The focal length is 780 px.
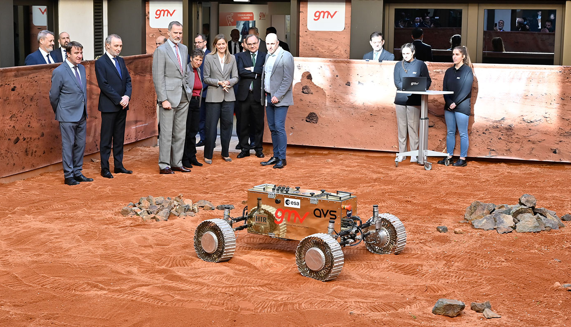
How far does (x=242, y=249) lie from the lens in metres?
7.79

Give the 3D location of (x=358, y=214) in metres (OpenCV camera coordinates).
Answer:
(0.87, 0.60, 9.23)

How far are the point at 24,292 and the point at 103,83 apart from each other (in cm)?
546

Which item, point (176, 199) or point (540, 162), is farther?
point (540, 162)

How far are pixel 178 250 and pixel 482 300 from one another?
298cm

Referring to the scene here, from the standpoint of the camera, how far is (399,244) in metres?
7.58

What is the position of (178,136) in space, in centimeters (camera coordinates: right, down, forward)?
(-165, -41, 1188)

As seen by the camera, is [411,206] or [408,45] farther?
[408,45]

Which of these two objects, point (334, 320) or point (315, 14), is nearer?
point (334, 320)

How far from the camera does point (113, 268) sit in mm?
7018

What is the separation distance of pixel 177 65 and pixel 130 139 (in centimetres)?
293

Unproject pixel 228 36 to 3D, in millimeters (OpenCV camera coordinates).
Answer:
(-1348, -2974, 18252)

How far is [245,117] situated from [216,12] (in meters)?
5.55

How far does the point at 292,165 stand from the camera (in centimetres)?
1283

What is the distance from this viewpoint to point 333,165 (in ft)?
42.0

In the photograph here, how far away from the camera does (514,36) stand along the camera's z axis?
610 inches

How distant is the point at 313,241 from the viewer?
680cm

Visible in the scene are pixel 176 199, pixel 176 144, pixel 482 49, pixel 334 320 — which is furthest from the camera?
pixel 482 49

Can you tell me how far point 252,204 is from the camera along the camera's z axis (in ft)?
25.1

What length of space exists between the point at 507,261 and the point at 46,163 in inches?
280

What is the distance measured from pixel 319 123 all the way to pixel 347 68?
1129 millimetres

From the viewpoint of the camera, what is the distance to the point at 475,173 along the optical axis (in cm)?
1225

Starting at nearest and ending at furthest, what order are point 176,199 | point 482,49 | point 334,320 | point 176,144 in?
point 334,320 < point 176,199 < point 176,144 < point 482,49
